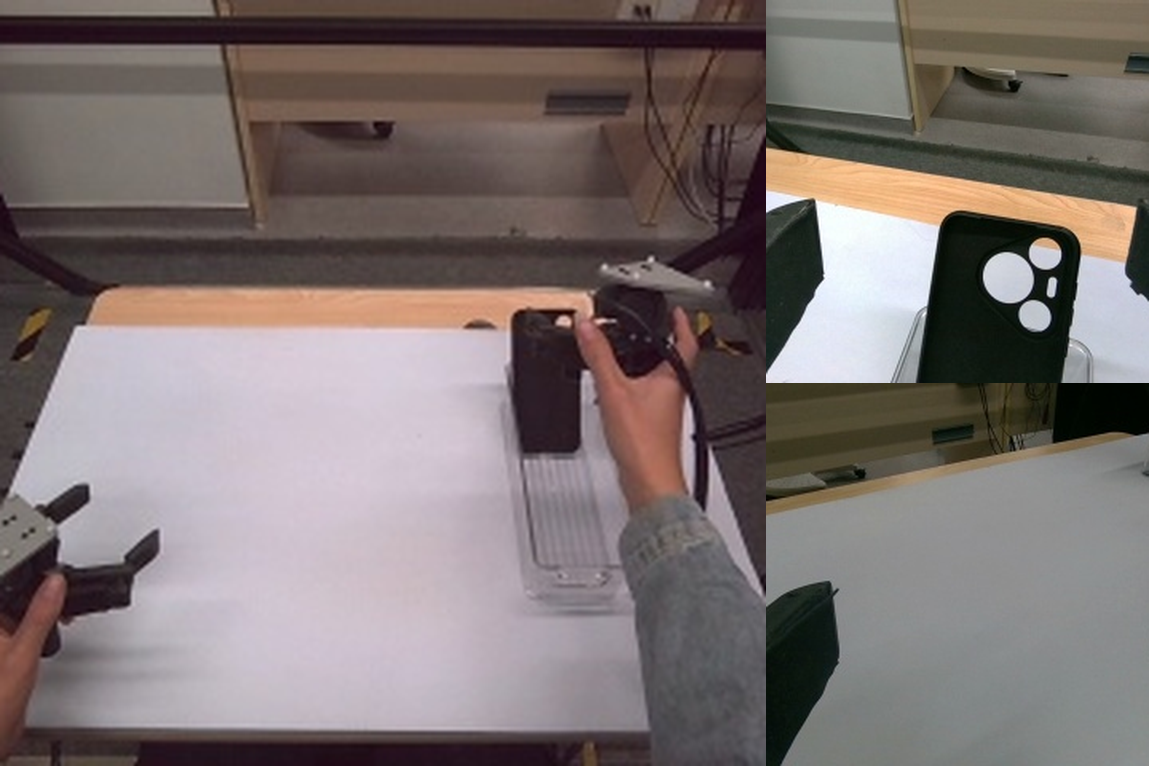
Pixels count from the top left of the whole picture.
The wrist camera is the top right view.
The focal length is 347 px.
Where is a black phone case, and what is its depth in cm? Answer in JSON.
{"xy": [995, 307], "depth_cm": 19.6}
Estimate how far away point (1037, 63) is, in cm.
124.8
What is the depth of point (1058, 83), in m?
1.893
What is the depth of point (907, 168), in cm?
144.4
